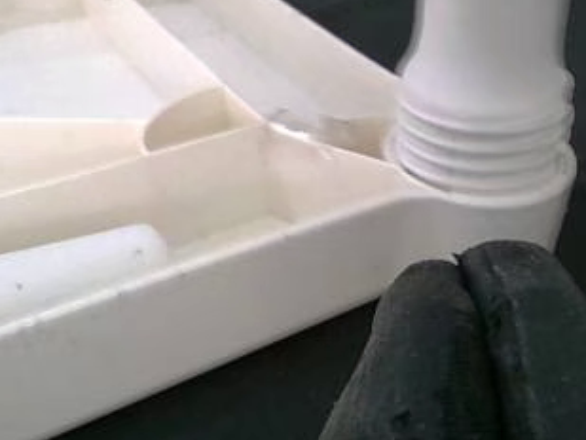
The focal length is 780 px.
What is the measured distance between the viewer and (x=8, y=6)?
0.402m

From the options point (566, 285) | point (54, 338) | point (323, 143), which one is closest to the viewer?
point (566, 285)

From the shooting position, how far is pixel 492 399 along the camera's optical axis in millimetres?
68

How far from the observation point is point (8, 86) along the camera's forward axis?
364 millimetres

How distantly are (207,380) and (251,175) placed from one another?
0.071 meters

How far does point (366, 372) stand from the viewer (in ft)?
0.246

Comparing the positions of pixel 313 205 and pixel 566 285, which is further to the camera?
pixel 313 205

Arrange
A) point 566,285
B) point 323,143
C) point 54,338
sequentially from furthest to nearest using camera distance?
point 323,143 > point 54,338 > point 566,285

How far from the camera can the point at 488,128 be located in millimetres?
212

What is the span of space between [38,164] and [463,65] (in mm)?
142

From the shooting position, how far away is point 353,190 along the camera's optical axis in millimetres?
244

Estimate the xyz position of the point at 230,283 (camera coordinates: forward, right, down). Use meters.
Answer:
(0.209, -0.016, 0.017)

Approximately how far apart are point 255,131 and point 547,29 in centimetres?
9.8

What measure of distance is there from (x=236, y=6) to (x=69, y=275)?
21.3 centimetres

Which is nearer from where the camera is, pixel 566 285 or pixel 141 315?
pixel 566 285

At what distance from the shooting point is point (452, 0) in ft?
0.673

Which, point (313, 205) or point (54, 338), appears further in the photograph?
point (313, 205)

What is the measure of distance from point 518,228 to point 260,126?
89 mm

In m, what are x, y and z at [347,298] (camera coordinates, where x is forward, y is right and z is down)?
(0.235, 0.017, 0.024)

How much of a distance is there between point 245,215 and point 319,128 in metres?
0.040

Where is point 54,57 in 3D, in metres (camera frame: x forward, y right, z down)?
(0.385, -0.111, -0.077)

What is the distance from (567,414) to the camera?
6.2 cm

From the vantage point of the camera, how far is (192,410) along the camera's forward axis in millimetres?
220
